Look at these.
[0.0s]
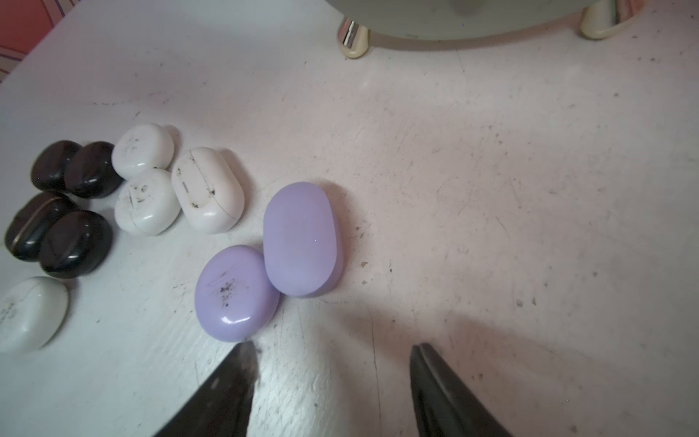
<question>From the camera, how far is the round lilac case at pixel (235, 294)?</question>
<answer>Looks like 13.0 centimeters.</answer>
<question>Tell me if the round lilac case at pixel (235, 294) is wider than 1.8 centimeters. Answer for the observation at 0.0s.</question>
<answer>Yes</answer>
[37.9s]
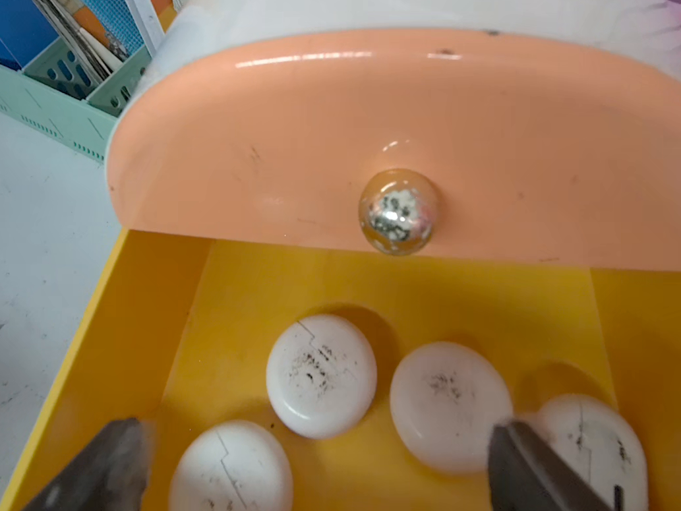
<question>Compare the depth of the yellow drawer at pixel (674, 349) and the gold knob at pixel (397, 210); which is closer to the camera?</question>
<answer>It looks like the gold knob is nearer.</answer>
